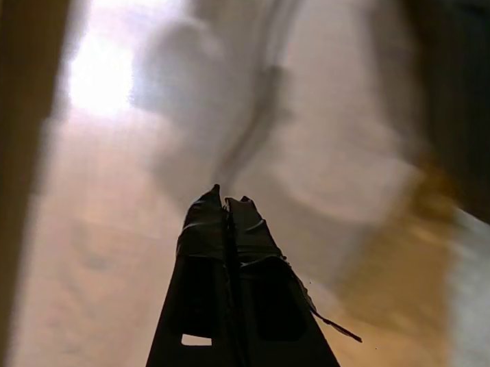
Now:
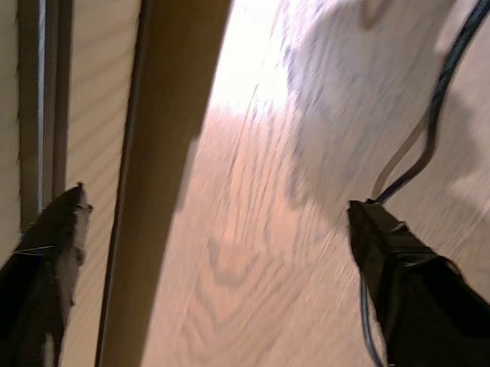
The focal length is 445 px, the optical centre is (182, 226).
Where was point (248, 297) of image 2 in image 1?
[117, 278]
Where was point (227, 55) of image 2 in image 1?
[83, 34]
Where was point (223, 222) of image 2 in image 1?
[87, 204]
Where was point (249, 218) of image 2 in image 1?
[112, 198]
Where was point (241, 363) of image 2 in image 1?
[115, 347]
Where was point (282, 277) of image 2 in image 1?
[147, 255]
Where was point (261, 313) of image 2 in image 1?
[130, 294]
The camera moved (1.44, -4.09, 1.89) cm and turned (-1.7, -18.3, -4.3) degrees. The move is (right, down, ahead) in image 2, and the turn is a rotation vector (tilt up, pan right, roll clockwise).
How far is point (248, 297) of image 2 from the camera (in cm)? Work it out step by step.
Match in image 1: (117, 278)
Lens distortion: small
Corrected for the turn = (117, 278) rotated by (1.7, 18.3, 4.3) degrees = (257, 265)
Shift in y = 265 - 297 = -32 px
Pixels from centre = 265 - 226 = 39 px
Depth = (focal length * move down - pixels from centre * move ahead) / shift = (445 * (-4.09) - 39 * 1.89) / (-32) = (-1820.05 - 73.71) / (-32) = -1893.76 / (-32) = 59.2 cm
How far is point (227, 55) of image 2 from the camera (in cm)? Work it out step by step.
Match in image 1: (83, 34)
Lens distortion: small
Corrected for the turn = (83, 34) rotated by (1.7, 18.3, 4.3) degrees = (242, 19)
Shift in y = 19 - 55 = -36 px
Pixels from centre = 19 - 226 = -207 px
Depth = (focal length * move down - pixels from centre * move ahead) / shift = (445 * (-4.09) - (-207) * 1.89) / (-36) = (-1820.05 - (-391.23)) / (-36) = -1428.82 / (-36) = 39.7 cm
